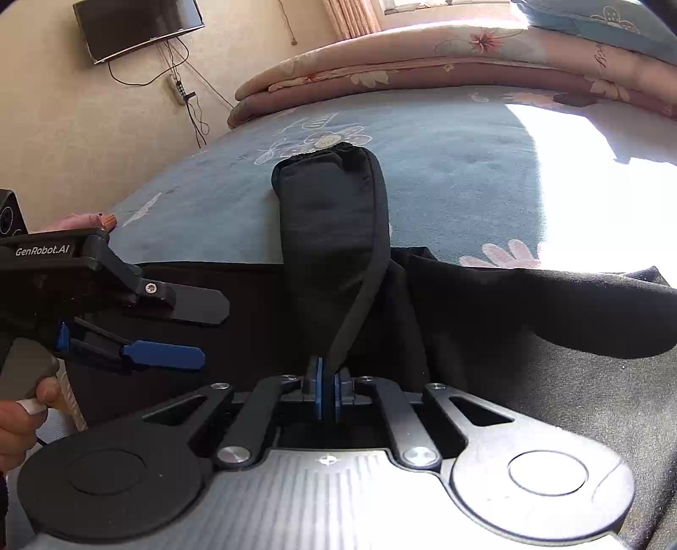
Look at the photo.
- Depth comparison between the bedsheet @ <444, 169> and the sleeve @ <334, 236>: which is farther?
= bedsheet
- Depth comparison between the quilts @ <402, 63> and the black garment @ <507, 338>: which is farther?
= quilts
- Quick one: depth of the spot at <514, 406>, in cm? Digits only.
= 13.0
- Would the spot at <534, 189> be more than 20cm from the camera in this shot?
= yes
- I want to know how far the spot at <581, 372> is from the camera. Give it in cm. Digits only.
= 12.5
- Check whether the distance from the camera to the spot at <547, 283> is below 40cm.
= yes
